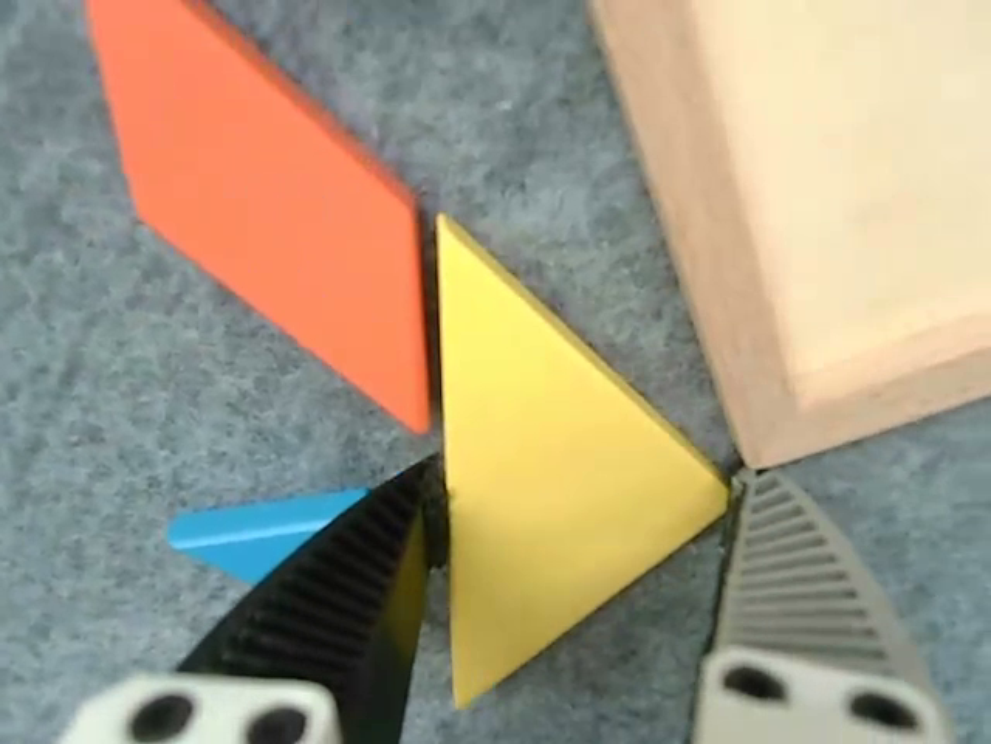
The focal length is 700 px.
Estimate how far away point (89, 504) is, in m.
0.122
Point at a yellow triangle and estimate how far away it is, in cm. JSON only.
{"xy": [542, 450], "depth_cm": 10.9}
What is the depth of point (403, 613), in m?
0.101
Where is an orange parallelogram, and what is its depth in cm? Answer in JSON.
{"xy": [265, 203], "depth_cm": 8.7}
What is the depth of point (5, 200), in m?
0.096
